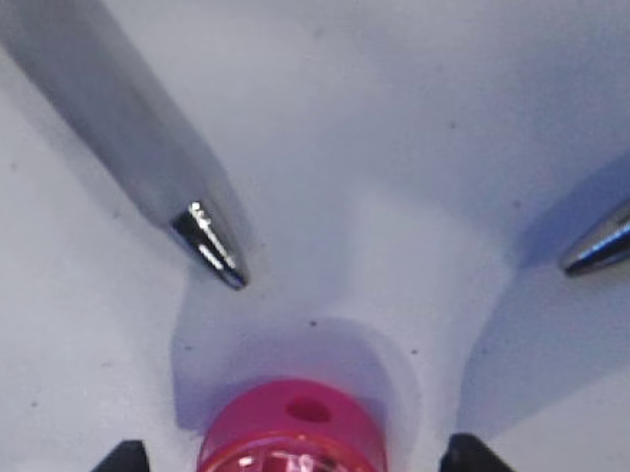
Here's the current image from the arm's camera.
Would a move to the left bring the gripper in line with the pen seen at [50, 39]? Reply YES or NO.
YES

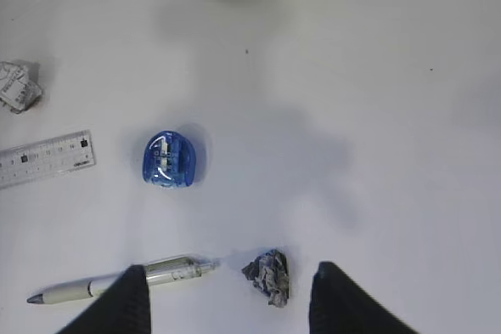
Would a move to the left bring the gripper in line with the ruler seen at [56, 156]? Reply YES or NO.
YES

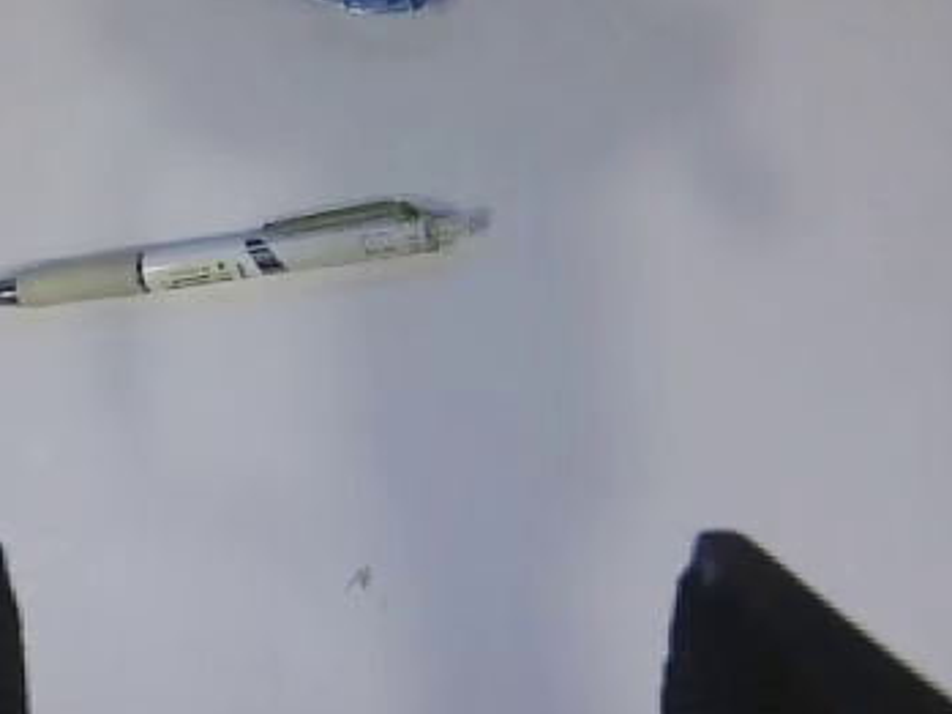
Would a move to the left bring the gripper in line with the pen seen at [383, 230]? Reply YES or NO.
NO

